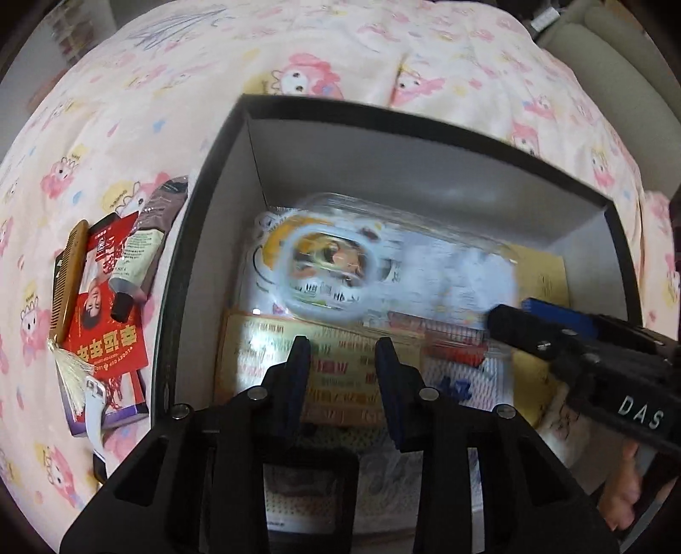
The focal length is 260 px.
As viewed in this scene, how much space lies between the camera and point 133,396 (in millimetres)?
120

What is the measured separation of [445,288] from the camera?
0.473 ft

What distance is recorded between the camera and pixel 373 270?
145 millimetres

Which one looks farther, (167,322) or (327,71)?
(327,71)

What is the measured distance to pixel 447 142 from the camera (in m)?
0.12

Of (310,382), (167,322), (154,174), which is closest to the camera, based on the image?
(167,322)

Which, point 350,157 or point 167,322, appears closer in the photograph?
point 167,322

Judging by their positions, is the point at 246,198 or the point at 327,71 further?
the point at 327,71

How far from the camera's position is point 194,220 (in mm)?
87

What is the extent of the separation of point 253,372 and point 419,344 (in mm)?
88

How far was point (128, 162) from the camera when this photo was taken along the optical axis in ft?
0.65

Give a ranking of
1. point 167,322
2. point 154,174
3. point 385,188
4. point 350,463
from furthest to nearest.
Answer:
point 154,174
point 385,188
point 350,463
point 167,322

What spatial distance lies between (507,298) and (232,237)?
17.2cm

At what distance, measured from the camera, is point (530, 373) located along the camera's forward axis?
157 millimetres

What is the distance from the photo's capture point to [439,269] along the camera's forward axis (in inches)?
5.80

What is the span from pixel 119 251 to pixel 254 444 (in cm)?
19.8

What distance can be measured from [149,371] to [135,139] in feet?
0.85

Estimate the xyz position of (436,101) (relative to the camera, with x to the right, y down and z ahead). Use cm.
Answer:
(10.9, -19.7, 22.8)

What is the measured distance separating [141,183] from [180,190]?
72mm

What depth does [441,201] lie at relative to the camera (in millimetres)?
175

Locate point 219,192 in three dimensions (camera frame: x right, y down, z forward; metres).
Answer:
(-0.053, -0.038, 0.104)

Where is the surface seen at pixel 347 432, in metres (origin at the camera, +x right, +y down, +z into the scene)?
(0.004, 0.078, 0.117)

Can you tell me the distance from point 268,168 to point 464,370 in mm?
171
